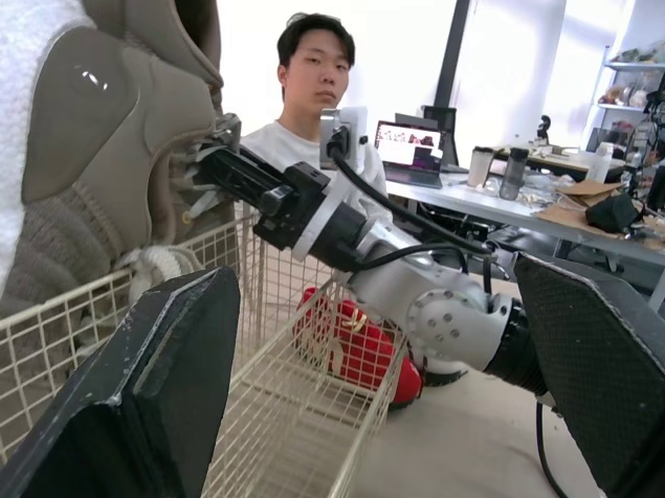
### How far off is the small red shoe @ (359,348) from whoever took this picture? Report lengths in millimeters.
420 mm.

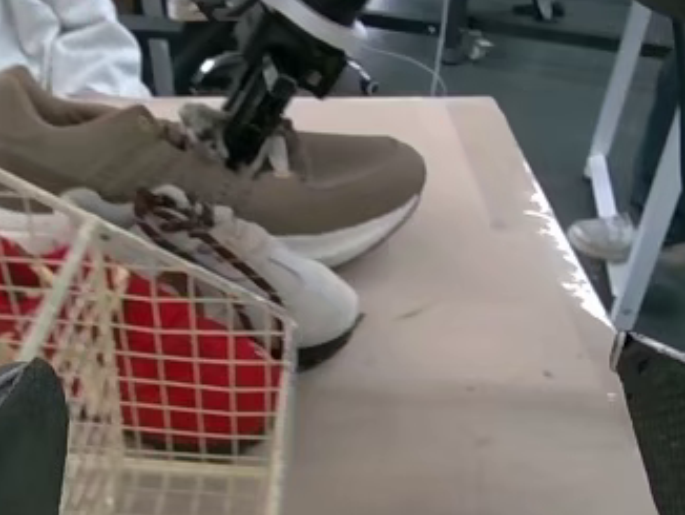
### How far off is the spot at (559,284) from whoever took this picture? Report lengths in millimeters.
488 mm.

